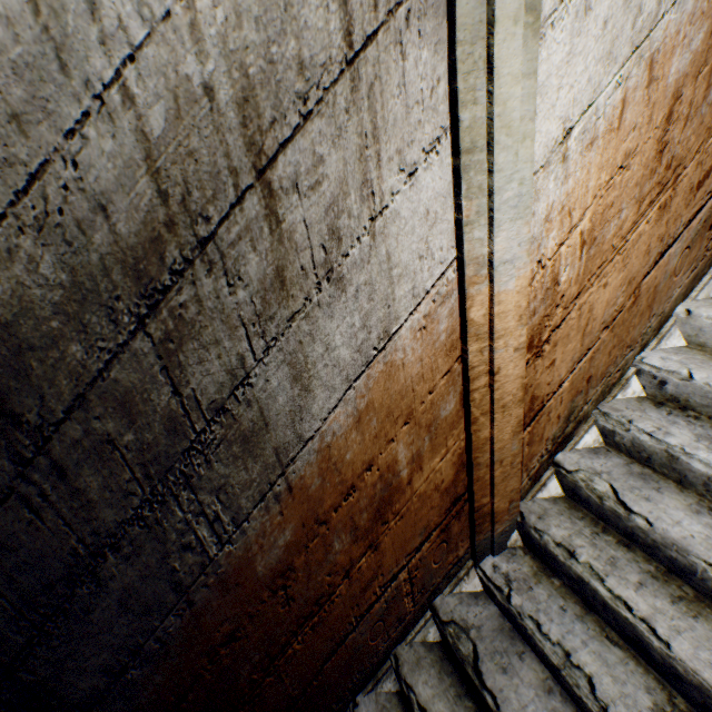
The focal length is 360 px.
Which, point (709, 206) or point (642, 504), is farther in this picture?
point (709, 206)

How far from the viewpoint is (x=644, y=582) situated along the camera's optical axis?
4.34ft

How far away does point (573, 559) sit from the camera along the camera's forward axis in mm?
1451

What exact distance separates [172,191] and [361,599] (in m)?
1.56

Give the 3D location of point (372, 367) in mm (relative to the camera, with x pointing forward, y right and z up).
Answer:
(1080, 49, -35)

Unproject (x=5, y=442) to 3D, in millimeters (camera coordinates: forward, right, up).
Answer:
(723, -713, -175)

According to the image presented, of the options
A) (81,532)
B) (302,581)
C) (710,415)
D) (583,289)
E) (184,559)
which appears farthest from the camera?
(710,415)

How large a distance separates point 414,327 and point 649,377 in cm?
132

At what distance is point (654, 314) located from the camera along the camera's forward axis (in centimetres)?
164

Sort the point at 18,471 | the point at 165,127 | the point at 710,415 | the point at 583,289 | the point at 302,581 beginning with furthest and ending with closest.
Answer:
the point at 710,415 → the point at 583,289 → the point at 302,581 → the point at 18,471 → the point at 165,127

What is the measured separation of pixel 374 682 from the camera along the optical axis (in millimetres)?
1690

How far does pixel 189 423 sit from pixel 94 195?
0.53 meters

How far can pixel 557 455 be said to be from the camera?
1704 millimetres

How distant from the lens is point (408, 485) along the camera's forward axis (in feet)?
4.38

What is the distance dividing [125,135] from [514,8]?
0.89 m

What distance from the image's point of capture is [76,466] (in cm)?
82

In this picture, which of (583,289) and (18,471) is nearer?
(18,471)

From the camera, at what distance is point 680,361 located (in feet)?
5.23

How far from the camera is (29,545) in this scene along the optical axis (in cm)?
84

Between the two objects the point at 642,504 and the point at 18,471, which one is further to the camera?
the point at 642,504

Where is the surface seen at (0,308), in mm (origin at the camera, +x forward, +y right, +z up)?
(621, -620, 82)

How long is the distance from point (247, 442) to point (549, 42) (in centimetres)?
136

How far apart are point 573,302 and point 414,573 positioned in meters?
1.31
